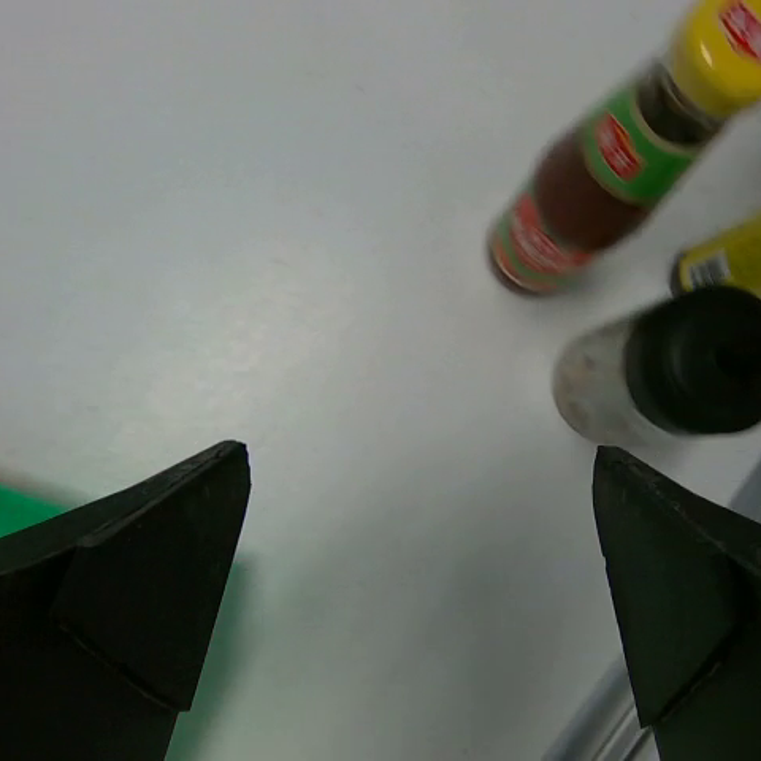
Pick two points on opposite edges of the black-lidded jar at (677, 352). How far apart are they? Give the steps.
True size ~ 5.3 cm
Edges: (670, 301), (689, 435)
Size in the image = sqrt((689 - 670)**2 + (435 - 301)**2) = 135 px
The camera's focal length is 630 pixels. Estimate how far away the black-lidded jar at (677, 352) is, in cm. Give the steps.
Depth = focal length * true size / size in the image = 630 * 5.3 / 135 = 24.7 cm
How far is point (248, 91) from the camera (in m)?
0.330
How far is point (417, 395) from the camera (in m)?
0.331
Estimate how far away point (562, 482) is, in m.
0.340
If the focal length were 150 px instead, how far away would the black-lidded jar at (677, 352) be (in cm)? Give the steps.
Depth = focal length * true size / size in the image = 150 * 5.3 / 135 = 5.9 cm
